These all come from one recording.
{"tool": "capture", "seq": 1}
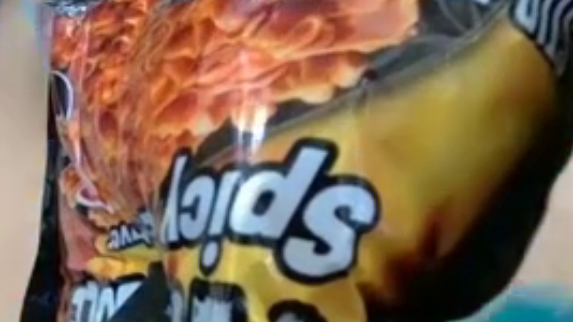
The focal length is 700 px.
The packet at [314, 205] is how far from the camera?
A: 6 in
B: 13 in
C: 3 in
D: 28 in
C

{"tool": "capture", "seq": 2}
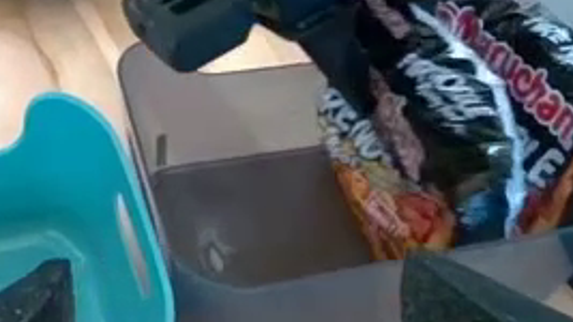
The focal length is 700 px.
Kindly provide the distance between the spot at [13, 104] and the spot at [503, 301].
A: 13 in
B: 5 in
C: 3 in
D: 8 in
A

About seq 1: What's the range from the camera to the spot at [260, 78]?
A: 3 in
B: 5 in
A

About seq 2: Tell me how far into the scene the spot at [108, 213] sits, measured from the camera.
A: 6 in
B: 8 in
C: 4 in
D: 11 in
D

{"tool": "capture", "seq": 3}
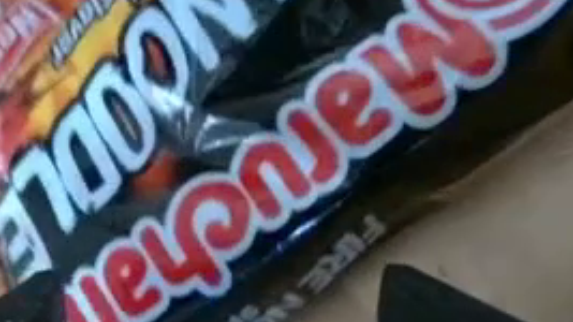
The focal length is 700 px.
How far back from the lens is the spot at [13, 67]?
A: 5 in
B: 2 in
A

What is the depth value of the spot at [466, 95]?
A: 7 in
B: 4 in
B

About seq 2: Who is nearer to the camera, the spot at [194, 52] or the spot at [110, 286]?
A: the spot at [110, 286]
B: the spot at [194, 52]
B

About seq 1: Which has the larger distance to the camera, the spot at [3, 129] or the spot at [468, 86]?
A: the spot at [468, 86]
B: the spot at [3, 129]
B

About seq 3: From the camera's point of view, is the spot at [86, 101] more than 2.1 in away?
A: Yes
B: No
A

